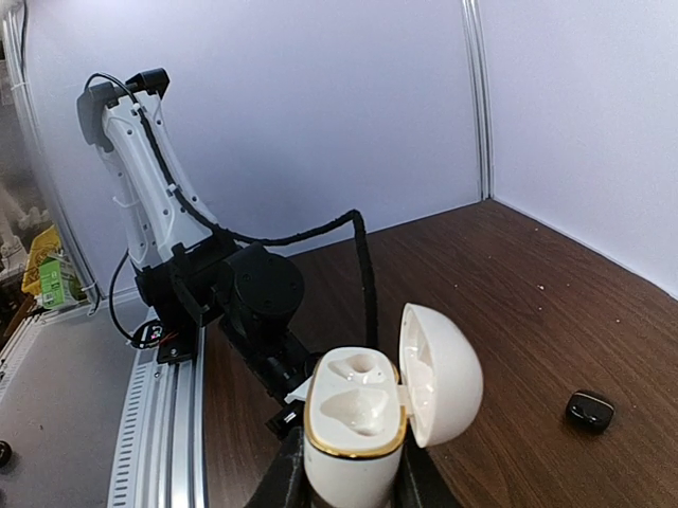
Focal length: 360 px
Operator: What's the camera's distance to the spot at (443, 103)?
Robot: around 78.8 cm
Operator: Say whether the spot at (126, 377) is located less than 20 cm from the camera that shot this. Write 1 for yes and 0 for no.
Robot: 0
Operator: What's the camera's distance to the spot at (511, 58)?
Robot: around 66.0 cm
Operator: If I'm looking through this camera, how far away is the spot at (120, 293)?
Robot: around 70.7 cm
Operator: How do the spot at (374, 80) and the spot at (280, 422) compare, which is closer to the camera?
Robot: the spot at (280, 422)
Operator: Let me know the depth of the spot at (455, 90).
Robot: around 78.3 cm
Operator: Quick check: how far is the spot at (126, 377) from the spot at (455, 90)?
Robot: around 90.5 cm
